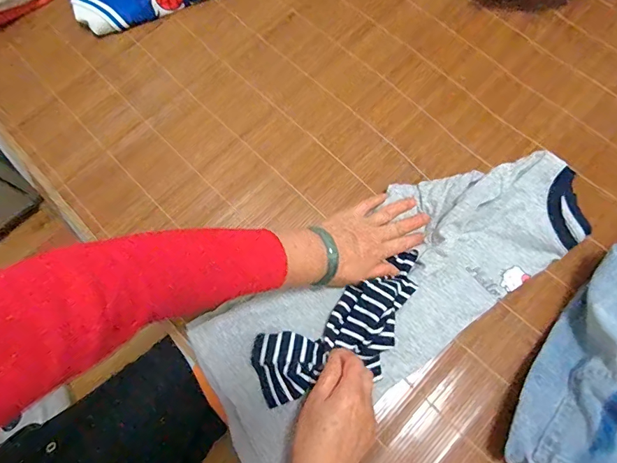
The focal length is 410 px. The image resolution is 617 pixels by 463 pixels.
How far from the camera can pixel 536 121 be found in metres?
0.573

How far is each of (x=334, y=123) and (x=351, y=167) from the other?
0.072 meters

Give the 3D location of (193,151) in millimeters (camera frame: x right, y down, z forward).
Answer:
(-160, -113, 569)

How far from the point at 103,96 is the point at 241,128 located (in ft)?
0.720

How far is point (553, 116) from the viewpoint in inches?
22.62

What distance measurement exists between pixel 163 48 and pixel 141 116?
0.118m

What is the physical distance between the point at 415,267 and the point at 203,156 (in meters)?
0.316

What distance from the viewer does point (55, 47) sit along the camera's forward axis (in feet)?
2.083

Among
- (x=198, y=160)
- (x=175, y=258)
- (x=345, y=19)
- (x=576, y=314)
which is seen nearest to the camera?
(x=175, y=258)

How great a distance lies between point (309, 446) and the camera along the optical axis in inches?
15.23

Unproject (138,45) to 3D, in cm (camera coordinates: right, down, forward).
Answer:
(-26.0, -28.5, 61.8)

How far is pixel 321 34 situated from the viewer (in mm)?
618

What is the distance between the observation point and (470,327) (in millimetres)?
492

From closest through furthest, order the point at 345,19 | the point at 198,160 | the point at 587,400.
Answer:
the point at 587,400 → the point at 198,160 → the point at 345,19

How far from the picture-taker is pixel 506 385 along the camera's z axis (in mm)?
469

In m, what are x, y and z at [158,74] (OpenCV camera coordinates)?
(-0.223, -0.235, 0.606)

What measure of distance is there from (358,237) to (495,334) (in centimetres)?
19.4

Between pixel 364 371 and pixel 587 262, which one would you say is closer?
pixel 364 371

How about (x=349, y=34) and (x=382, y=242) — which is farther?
(x=349, y=34)

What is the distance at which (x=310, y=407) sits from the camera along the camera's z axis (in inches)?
16.34

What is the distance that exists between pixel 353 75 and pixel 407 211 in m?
0.223

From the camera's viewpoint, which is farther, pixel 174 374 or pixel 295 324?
pixel 174 374

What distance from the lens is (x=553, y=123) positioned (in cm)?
57.1
